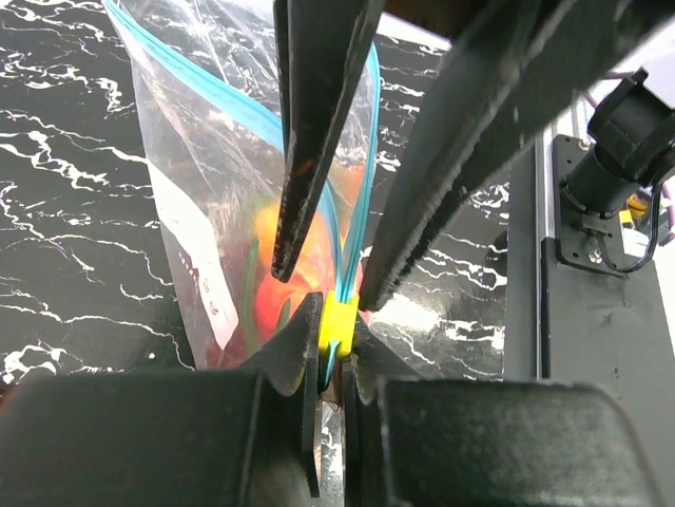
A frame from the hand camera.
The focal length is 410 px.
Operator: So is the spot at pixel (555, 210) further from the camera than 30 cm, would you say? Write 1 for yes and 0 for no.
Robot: 1
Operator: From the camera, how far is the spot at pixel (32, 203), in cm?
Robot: 39.5 cm.
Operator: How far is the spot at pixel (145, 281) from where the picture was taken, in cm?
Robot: 36.6 cm.
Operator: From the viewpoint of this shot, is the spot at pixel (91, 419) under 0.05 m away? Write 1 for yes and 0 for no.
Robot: 1
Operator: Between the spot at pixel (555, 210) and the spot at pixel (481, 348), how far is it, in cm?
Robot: 19.9 cm.
